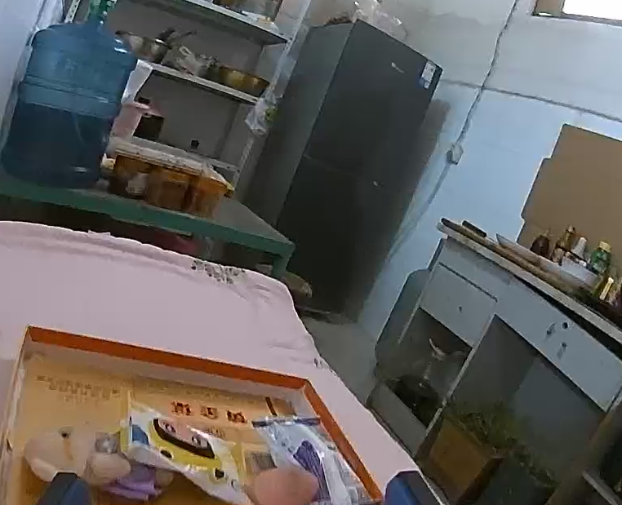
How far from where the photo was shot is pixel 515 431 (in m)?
1.50

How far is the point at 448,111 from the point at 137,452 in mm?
2628

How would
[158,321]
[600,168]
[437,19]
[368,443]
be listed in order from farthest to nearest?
[437,19]
[600,168]
[158,321]
[368,443]

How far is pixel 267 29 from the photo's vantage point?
2.24 metres

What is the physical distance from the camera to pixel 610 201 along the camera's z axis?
1727 mm

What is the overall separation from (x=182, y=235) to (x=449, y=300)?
1055 millimetres

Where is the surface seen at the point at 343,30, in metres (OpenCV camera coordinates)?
(0.179, -1.064, 2.230)

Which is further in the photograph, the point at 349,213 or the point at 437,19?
the point at 437,19

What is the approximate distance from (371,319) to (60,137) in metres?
2.01

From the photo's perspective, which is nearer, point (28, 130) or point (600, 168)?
point (28, 130)

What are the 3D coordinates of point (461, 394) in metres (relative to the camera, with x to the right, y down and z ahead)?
(0.503, 0.444, 1.546)

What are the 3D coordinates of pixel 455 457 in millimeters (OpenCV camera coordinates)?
(474, 624, 1450)

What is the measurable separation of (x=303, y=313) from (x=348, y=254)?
39.1cm

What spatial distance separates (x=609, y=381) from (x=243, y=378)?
3.496ft

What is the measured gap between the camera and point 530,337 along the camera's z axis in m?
1.36

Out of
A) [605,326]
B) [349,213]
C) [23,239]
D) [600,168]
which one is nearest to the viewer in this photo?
[23,239]

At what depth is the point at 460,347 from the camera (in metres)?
1.69

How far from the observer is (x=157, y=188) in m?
1.22

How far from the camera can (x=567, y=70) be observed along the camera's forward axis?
202.3 cm

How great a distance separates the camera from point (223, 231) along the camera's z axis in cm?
127.9

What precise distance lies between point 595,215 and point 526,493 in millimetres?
1124

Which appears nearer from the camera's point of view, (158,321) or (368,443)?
(368,443)

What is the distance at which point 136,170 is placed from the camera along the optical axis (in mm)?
1199
